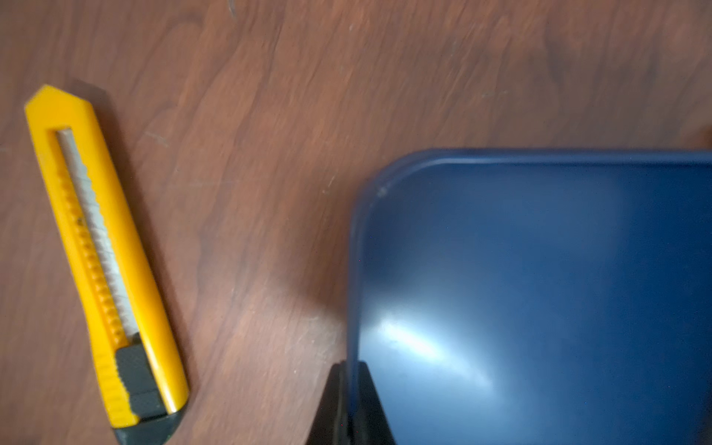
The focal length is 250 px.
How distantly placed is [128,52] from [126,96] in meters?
0.02

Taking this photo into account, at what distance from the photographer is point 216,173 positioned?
0.380 feet

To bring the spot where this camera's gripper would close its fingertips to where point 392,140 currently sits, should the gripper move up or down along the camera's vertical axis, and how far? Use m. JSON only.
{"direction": "up", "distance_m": 0.090}

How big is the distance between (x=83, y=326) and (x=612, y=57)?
28.9cm

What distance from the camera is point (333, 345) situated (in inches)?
5.28

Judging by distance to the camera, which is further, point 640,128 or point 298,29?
point 640,128

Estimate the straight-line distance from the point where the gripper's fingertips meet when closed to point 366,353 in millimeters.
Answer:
37

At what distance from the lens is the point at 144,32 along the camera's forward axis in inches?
4.12

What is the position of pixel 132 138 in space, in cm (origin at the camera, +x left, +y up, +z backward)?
(9.7, 3.7, -11.0)

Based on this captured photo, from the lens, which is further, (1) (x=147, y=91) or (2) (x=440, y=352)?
(2) (x=440, y=352)

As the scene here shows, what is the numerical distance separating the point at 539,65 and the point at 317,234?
5.27 inches

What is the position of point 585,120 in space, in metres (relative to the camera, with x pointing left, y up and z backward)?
(-0.121, 0.052, -0.129)

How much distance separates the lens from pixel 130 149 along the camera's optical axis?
0.364 feet

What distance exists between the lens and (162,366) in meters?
0.11

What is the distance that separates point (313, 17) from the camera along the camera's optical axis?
110 mm

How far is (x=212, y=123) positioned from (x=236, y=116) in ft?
0.04

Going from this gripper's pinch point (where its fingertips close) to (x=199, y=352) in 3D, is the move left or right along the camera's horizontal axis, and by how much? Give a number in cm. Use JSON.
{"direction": "left", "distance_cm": 7.8}

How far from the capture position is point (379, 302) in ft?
0.42

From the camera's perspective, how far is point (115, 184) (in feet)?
0.34

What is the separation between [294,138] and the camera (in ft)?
0.38

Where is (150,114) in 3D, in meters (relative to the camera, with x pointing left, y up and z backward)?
(0.089, 0.046, -0.110)

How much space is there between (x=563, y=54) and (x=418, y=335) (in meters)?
0.15

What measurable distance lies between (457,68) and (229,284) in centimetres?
14.8

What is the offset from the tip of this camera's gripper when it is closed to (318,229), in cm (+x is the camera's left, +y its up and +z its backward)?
(1.7, 4.9, -2.9)
